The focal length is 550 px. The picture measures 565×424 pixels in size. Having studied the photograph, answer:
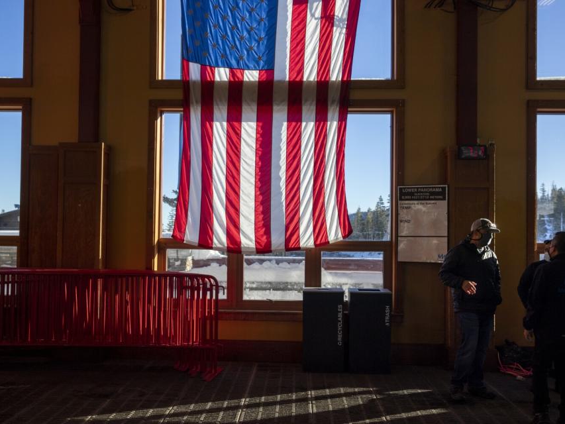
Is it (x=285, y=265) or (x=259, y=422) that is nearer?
(x=259, y=422)

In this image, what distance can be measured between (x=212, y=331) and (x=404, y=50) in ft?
14.8

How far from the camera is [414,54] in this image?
7.46 meters

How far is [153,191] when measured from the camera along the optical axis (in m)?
7.50

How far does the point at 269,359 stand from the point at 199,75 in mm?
3949

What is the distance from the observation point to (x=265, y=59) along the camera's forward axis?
24.2 feet

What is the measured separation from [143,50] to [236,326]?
13.2 ft

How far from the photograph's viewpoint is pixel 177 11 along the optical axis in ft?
25.5

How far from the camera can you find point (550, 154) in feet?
24.7

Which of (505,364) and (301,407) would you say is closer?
(301,407)

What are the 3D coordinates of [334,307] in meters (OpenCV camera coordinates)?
(0.65, 1.19, 6.88)

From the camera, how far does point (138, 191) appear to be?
24.7 feet

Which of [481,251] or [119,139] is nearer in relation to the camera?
[481,251]

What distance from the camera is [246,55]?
24.2 feet

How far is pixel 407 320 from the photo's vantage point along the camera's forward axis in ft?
24.2

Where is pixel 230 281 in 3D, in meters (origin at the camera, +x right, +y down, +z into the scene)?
(-0.72, 0.97, 7.56)

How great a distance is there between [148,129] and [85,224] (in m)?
1.56

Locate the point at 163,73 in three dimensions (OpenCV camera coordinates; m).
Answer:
(-1.69, -1.95, 7.70)

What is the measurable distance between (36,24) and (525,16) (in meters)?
6.74

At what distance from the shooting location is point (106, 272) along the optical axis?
6550 mm

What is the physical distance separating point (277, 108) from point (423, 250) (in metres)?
2.72
